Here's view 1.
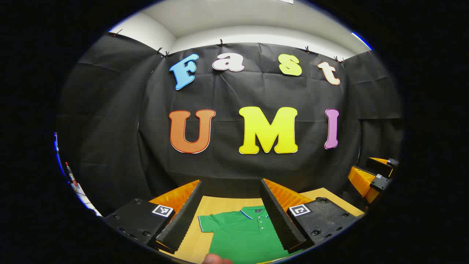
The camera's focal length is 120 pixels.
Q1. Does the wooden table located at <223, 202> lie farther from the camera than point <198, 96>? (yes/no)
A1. no

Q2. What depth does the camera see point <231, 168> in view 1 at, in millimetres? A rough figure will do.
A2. Depth: 613 millimeters.

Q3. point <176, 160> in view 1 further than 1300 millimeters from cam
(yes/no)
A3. no

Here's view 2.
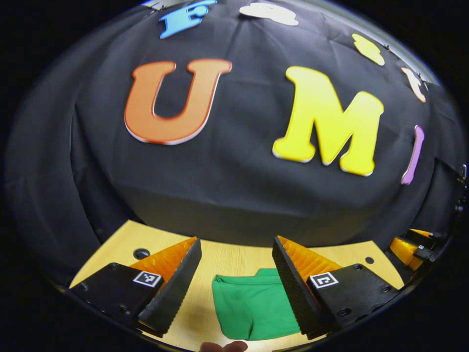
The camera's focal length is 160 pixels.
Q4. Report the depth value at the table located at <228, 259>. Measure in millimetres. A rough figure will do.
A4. I'd say 393 millimeters.

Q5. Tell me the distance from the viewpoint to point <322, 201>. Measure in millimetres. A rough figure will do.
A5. Maybe 372 millimeters.

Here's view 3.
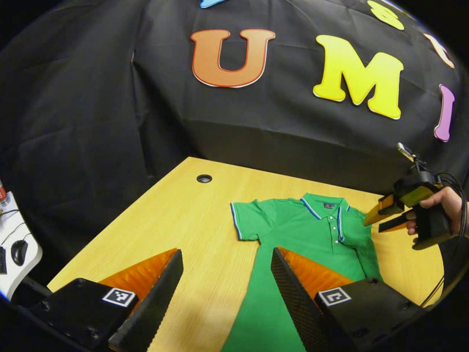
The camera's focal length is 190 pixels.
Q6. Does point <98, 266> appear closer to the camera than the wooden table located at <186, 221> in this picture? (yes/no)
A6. yes

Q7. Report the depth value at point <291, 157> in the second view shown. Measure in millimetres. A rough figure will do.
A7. Looks like 345 millimeters.

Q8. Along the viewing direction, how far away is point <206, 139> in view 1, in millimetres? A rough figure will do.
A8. 644 millimeters or so.

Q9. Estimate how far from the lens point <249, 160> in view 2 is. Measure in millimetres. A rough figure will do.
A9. Estimated at 355 millimeters.

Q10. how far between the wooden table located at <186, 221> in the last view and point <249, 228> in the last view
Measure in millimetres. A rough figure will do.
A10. Approximately 149 millimeters.

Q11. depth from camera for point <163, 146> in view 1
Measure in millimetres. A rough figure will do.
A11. I'd say 642 millimeters.

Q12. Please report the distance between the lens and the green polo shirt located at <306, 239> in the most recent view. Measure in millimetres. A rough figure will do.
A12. That's 378 millimeters.

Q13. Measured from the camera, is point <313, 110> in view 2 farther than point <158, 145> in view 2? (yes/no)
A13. no

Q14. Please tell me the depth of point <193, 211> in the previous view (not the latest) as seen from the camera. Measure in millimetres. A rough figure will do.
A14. Point <193, 211> in the previous view (not the latest) sits about 408 millimeters away.

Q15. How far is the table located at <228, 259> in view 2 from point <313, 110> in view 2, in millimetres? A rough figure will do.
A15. That's roughly 502 millimeters.

